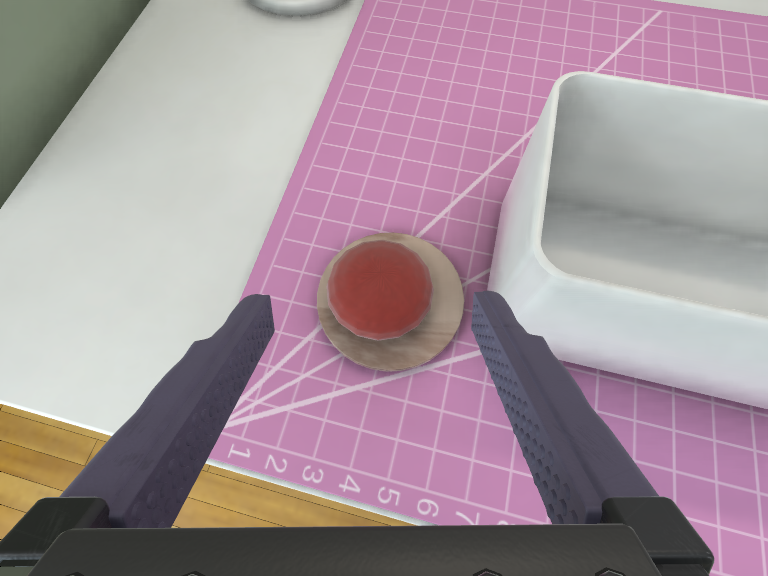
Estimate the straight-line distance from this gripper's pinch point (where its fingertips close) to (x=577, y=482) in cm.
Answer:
10.3

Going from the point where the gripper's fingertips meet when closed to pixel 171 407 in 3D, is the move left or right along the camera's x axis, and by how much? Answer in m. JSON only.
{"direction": "left", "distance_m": 0.046}

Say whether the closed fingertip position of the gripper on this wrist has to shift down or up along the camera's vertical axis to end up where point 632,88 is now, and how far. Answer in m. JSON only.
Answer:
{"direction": "up", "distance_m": 0.123}

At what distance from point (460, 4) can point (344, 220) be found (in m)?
0.29

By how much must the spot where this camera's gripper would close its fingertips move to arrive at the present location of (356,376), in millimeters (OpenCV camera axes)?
(-15, 53, 123)

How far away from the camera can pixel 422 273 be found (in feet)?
0.90

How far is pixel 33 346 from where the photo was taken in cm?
30.6

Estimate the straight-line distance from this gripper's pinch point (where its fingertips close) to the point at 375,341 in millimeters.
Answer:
128

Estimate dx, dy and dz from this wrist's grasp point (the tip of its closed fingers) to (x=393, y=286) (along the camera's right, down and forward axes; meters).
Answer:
(0.011, -0.011, 0.094)

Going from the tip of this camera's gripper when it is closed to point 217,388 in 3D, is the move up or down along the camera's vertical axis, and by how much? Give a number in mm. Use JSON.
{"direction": "down", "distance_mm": 18}

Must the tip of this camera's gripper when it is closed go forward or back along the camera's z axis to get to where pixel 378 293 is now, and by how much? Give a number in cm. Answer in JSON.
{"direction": "forward", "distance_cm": 9.2}

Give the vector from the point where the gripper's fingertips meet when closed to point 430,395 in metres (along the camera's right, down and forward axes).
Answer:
(0.037, 0.065, 0.117)

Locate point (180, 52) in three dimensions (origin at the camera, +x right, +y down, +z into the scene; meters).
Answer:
(-0.210, -0.244, 0.425)

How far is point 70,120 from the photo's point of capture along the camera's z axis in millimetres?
392

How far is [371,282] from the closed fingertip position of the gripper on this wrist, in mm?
95

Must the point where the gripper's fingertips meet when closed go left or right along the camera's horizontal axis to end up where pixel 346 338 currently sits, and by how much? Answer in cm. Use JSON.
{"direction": "left", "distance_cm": 2.2}

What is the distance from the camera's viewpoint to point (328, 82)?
0.41m

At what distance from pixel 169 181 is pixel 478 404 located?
1.043 ft

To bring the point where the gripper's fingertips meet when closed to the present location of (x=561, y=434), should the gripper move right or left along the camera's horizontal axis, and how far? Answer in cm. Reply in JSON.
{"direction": "right", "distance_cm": 4.3}

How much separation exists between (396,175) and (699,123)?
8.24 inches
